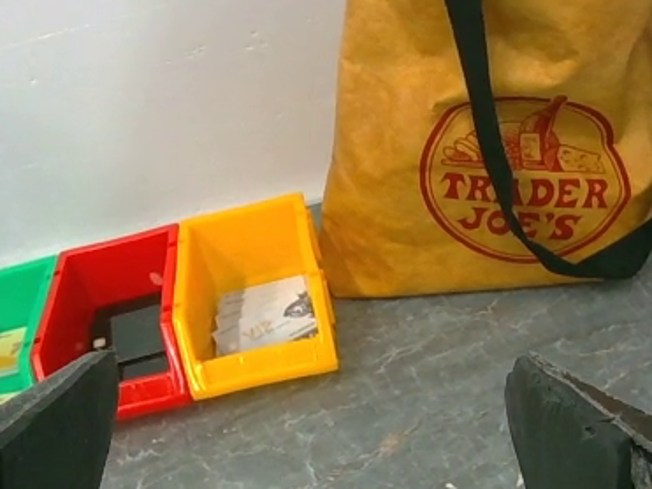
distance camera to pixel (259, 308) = 636 mm
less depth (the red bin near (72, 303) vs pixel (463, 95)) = pixel (463, 95)
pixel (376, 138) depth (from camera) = 549 mm
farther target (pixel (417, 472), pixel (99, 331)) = pixel (99, 331)
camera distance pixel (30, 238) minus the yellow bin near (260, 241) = 151 mm
